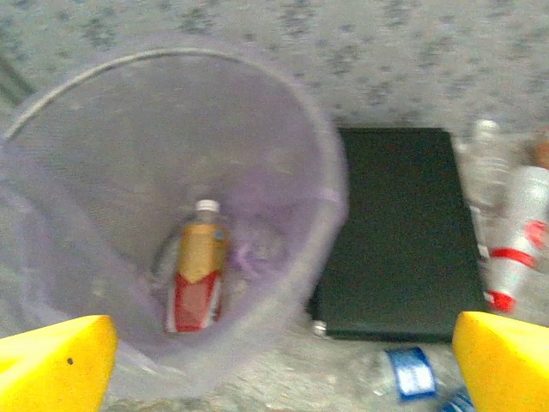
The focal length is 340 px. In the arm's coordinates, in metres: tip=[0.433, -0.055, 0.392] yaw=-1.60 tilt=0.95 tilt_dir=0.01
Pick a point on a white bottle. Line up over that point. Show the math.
White bottle: pixel (515, 249)
Going straight down, the gripper lands at: (303, 378)
Error right in the picture ≈ 0.277 m
Error up in the picture ≈ 0.144 m
Picture right, in the arm's axes = (cos(yaw), sin(yaw)) = (cos(-1.60), sin(-1.60)) = (-0.029, -1.000)
Picture up, in the arm's axes = (-sin(yaw), cos(yaw)) = (1.000, -0.029)
Move = error right × picture right + error up × picture up = 0.277 × (-0.029, -1.000) + 0.144 × (1.000, -0.029) = (0.136, -0.281) m
Goal = tip + move = (0.433, -0.055) + (0.136, -0.281) = (0.569, -0.336) m
Length of the move = √(0.136² + (-0.281)²) = 0.312 m
Lined up before moving (within 0.02 m)? 0.312 ≥ 0.02, so no
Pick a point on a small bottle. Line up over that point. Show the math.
Small bottle: pixel (413, 378)
Going straight down, the gripper lands at: (303, 378)
Error right in the picture ≈ 0.120 m
Error up in the picture ≈ -0.002 m
Picture right, in the arm's axes = (cos(yaw), sin(yaw)) = (cos(-1.60), sin(-1.60)) = (-0.029, -1.000)
Picture up, in the arm's axes = (-sin(yaw), cos(yaw)) = (1.000, -0.029)
Move = error right × picture right + error up × picture up = 0.120 × (-0.029, -1.000) + (-0.002) × (1.000, -0.029) = (-0.005, -0.120) m
Goal = tip + move = (0.433, -0.055) + (-0.005, -0.120) = (0.428, -0.175) m
Length of the move = √((-0.005)² + (-0.120)²) = 0.120 m
Lined up before moving (within 0.02 m)? 0.120 ≥ 0.02, so no
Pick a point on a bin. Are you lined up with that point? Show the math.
Bin: pixel (283, 112)
Going straight down, the gripper lands at: (303, 378)
Error right in the picture ≈ -0.005 m
Error up in the picture ≈ 0.184 m
Picture right, in the arm's axes = (cos(yaw), sin(yaw)) = (cos(-1.60), sin(-1.60)) = (-0.029, -1.000)
Picture up, in the arm's axes = (-sin(yaw), cos(yaw)) = (1.000, -0.029)
Move = error right × picture right + error up × picture up = -0.005 × (-0.029, -1.000) + 0.184 × (1.000, -0.029) = (0.184, 0.000) m
Goal = tip + move = (0.433, -0.055) + (0.184, 0.000) = (0.617, -0.055) m
Length of the move = √(0.184² + 0.000²) = 0.184 m
Lined up (within 0.02 m)? 0.184 ≥ 0.02, so no
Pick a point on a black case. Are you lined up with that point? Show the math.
Black case: pixel (403, 233)
Going straight down, the gripper lands at: (303, 378)
Error right in the picture ≈ 0.133 m
Error up in the picture ≈ 0.163 m
Picture right, in the arm's axes = (cos(yaw), sin(yaw)) = (cos(-1.60), sin(-1.60)) = (-0.029, -1.000)
Picture up, in the arm's axes = (-sin(yaw), cos(yaw)) = (1.000, -0.029)
Move = error right × picture right + error up × picture up = 0.133 × (-0.029, -1.000) + 0.163 × (1.000, -0.029) = (0.159, -0.138) m
Goal = tip + move = (0.433, -0.055) + (0.159, -0.138) = (0.592, -0.193) m
Length of the move = √(0.159² + (-0.138)²) = 0.211 m
Lined up (within 0.02 m)? 0.211 ≥ 0.02, so no
